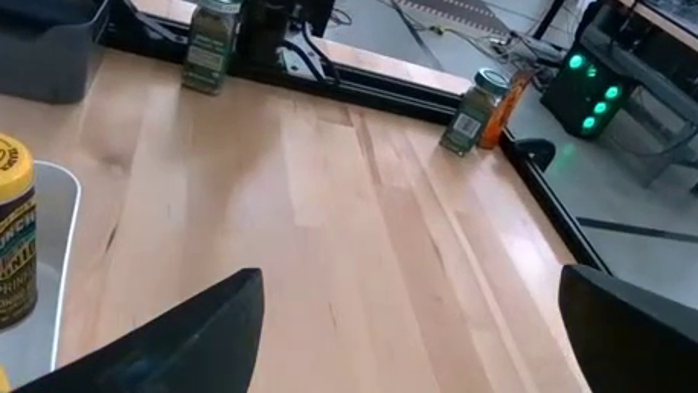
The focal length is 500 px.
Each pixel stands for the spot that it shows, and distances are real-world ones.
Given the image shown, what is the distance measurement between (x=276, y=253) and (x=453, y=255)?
18.3cm

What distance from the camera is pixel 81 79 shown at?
461 millimetres

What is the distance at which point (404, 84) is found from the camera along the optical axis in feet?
2.38

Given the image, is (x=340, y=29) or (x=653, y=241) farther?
(x=340, y=29)

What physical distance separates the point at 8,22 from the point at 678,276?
264.3cm

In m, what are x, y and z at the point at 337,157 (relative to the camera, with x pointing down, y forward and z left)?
(-0.043, 0.553, 0.013)

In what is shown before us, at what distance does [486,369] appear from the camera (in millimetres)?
394

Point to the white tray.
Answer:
(58, 265)

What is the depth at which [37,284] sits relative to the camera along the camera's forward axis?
1.008 ft

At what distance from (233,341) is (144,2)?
69.5cm

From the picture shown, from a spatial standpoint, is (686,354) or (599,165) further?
(599,165)

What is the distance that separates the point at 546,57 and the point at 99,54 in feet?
12.17

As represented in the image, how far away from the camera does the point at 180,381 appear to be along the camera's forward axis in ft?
0.23

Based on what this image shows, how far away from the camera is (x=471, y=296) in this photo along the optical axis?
45.6cm

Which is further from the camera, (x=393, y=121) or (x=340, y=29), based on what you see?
(x=340, y=29)

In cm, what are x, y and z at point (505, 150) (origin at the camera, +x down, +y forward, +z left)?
(-6.7, 70.9, -22.4)

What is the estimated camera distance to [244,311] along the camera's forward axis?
9.3 centimetres

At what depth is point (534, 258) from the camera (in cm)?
53.7
